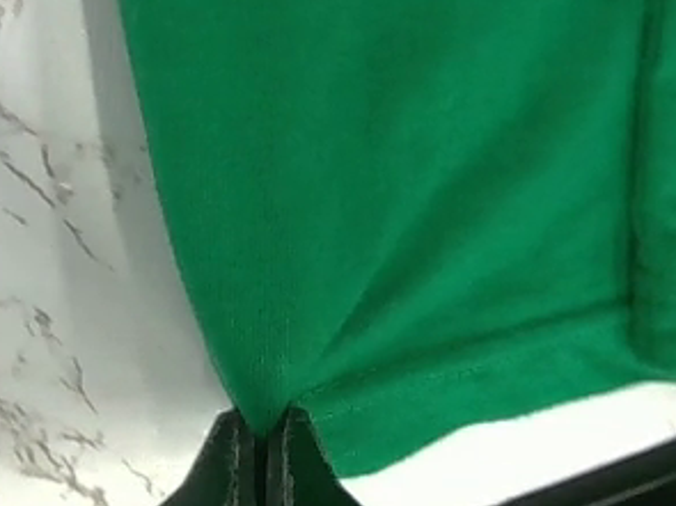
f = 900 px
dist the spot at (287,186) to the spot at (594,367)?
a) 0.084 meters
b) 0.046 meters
a
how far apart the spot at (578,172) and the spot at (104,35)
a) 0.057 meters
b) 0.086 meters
b
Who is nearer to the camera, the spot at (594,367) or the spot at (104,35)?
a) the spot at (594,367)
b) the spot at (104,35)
b
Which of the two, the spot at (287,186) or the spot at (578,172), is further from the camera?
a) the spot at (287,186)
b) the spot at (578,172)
b
